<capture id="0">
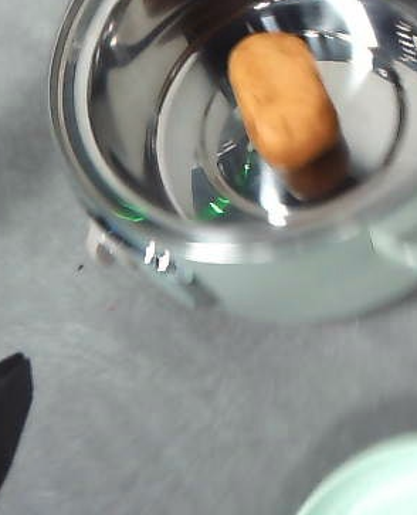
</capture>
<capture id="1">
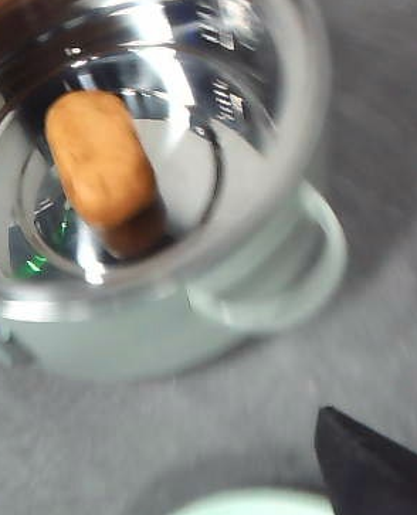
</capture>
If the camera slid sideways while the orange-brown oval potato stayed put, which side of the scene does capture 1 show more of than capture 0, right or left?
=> right
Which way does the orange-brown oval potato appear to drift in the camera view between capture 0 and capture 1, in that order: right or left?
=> left
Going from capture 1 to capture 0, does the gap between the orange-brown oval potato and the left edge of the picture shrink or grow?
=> grow
